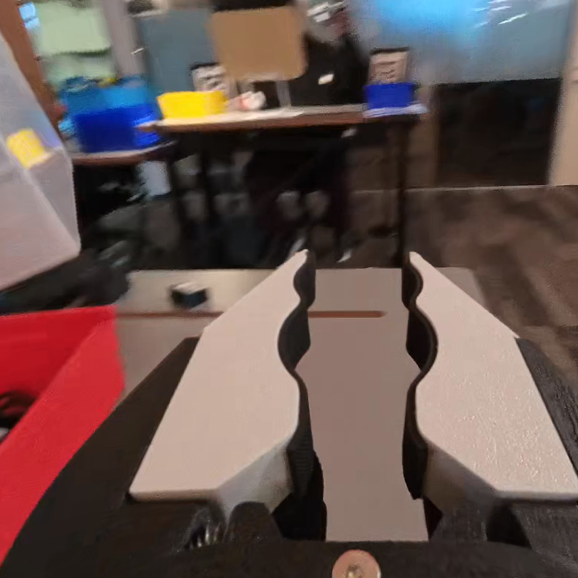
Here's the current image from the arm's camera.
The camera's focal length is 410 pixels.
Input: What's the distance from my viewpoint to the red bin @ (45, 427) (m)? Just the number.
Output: 0.37
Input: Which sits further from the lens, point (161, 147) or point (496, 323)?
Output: point (161, 147)
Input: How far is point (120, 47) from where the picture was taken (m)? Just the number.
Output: 3.84
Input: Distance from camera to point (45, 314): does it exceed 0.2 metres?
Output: Yes.
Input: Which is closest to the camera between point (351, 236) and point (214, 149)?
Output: point (214, 149)
